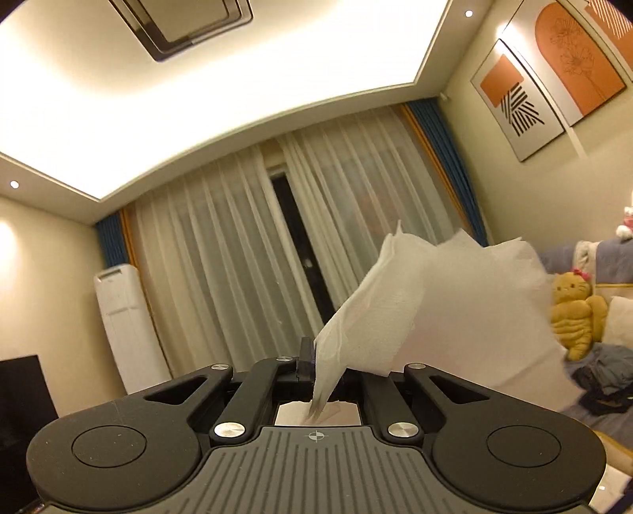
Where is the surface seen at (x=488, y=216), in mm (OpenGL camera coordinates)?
(1644, 508, -2467)

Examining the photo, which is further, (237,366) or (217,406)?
(237,366)

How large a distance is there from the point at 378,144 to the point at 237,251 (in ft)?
5.18

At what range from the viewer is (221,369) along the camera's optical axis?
0.289 ft

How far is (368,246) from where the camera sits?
2576mm

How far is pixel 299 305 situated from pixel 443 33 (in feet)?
7.54

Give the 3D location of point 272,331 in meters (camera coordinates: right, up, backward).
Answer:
(-0.363, -0.500, -2.327)

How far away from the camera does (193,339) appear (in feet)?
6.74

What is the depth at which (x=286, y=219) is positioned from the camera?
2.45 meters

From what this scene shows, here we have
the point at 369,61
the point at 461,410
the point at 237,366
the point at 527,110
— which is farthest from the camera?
the point at 237,366

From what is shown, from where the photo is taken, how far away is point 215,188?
2.31 meters

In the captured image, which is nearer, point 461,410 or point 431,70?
point 461,410

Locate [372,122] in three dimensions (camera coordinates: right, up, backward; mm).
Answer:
(509, 1356, -2450)

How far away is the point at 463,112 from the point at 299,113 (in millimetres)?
1325

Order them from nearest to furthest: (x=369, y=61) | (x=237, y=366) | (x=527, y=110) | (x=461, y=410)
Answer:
(x=461, y=410) < (x=527, y=110) < (x=369, y=61) < (x=237, y=366)

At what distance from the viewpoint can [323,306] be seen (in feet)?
8.22

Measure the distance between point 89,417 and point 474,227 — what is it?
299.6cm

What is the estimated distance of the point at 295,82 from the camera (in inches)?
64.99

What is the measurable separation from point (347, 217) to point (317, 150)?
667mm

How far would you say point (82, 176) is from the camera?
1.52 m

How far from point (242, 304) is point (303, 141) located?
150.0cm

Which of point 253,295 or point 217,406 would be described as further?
point 253,295

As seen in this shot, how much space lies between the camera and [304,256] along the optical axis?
2501 mm
